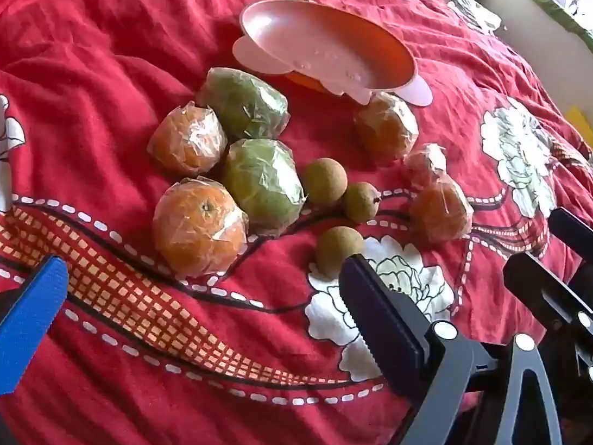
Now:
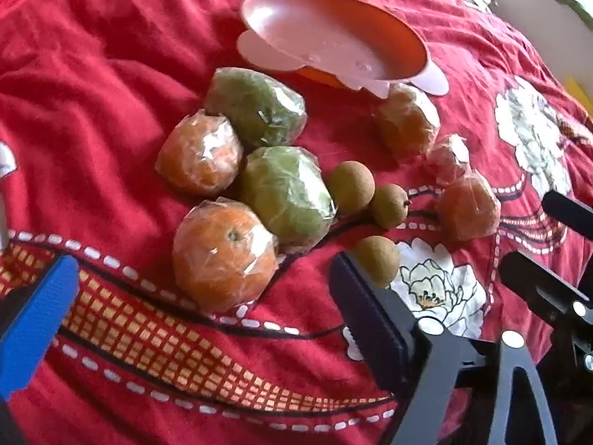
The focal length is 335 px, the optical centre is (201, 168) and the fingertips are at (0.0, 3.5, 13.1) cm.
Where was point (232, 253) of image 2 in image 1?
[204, 220]
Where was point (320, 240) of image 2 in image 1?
[290, 225]
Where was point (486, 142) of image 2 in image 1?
[468, 154]
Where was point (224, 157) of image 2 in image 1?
[207, 143]
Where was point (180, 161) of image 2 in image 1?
[168, 143]
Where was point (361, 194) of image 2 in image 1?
[333, 188]
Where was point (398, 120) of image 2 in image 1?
[376, 125]
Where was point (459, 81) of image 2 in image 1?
[447, 96]
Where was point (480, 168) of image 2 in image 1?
[458, 177]
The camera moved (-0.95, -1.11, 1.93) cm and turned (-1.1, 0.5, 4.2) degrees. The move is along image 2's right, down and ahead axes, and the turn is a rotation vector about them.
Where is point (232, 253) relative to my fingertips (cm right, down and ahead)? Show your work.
Match in image 1: (204, 220)
Lens distortion: small
Corrected for the turn = (204, 220) rotated by (1.1, -0.5, -4.2) degrees = (205, 213)
Disparity in y = 213 - 253 = -40 px
Pixels from centre = 213 - 168 = 45 px
Depth = (focal length × move down - pixels from centre × move ahead) / disparity = (335 × (-1.11) - 45 × 1.93) / (-40) = (-371.85 - 86.85) / (-40) = -458.7 / (-40) = 11.5 cm
Right of the camera = (x - centre x) × depth / focal length = (232 - 201) × 11.5 / 335 = 1.1 cm
Down from the camera = (y - centre y) × depth / focal length = (253 - 168) × 11.5 / 335 = 2.9 cm
Offset = (right, down, depth) - fingertips = (1.1, 2.9, 11.5) - (0.0, 3.5, 13.1) = (1.1, -0.6, -1.6) cm
Would closing now pinch that exact spot? yes
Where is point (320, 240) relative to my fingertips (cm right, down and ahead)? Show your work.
Match in image 1: (290, 225)
Lens distortion: too large to triangulate
Estimated depth ≈ 15.6 cm
Right of the camera ≈ 5.9 cm
Down from the camera ≈ 3.6 cm
Offset = (right, down, depth) - fingertips = (5.9, 3.6, 15.6) - (0.0, 3.5, 13.1) = (5.9, 0.1, 2.5) cm
Would closing now pinch that exact spot? no
